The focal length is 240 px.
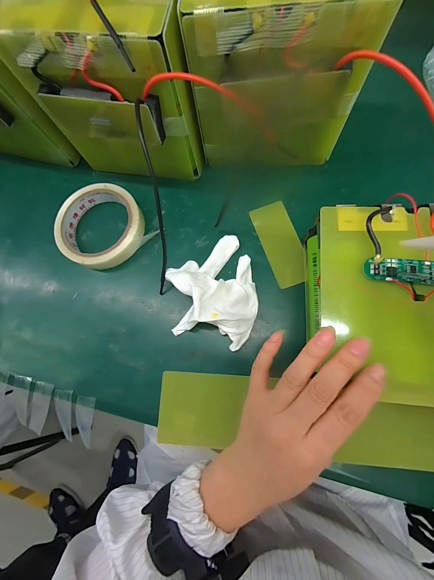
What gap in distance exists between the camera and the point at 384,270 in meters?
0.176

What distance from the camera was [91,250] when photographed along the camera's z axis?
0.294m

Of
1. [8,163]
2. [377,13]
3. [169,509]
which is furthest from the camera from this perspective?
[8,163]

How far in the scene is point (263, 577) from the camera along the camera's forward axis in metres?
0.180

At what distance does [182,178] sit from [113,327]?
0.195m

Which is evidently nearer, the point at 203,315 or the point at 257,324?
the point at 203,315

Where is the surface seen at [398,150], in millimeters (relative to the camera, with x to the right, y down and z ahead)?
(202, -155, 270)

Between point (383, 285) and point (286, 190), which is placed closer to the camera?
point (383, 285)

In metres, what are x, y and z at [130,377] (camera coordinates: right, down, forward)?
(-0.091, 0.091, 0.253)

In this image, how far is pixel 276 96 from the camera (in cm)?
19.2

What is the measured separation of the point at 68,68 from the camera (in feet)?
0.618

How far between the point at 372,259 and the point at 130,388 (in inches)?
9.81

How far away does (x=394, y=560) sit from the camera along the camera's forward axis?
191 mm

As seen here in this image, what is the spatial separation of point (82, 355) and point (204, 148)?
0.875 ft

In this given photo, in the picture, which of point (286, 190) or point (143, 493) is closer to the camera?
point (143, 493)

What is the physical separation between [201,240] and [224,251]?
3.2 centimetres

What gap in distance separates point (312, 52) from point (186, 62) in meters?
0.095

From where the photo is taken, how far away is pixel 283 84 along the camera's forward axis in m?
0.185

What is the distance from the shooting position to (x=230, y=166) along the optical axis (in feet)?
0.943

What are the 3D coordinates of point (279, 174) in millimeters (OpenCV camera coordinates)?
(74, -138, 289)

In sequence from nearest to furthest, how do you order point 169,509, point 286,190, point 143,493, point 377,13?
1. point 377,13
2. point 169,509
3. point 143,493
4. point 286,190

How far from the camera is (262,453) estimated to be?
0.173 meters

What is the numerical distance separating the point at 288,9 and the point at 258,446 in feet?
0.965
